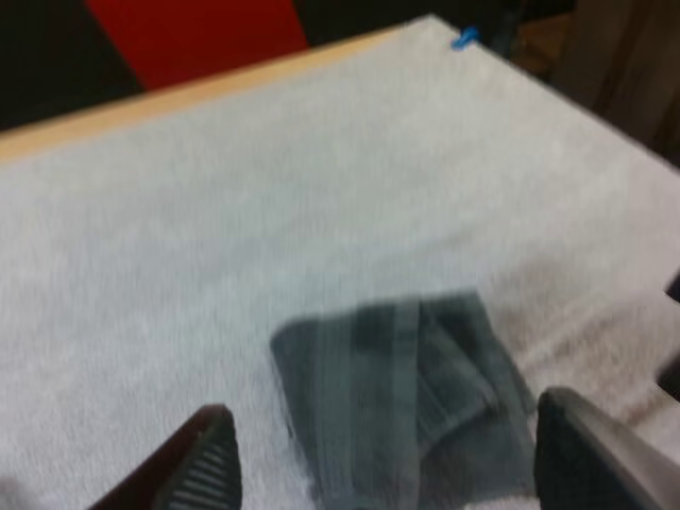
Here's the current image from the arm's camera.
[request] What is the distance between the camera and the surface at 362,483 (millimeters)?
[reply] Approximately 379 mm.
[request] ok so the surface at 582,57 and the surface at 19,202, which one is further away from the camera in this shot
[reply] My answer is the surface at 582,57.
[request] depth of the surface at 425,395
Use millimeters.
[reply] The surface at 425,395 sits about 417 mm away.
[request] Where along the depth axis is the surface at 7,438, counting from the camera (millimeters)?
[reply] Its depth is about 383 mm.
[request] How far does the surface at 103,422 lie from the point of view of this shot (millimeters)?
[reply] Maybe 395 mm.
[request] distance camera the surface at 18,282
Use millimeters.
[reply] Close to 429 mm.
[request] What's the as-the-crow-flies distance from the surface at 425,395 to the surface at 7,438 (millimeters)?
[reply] I'd say 252 mm.
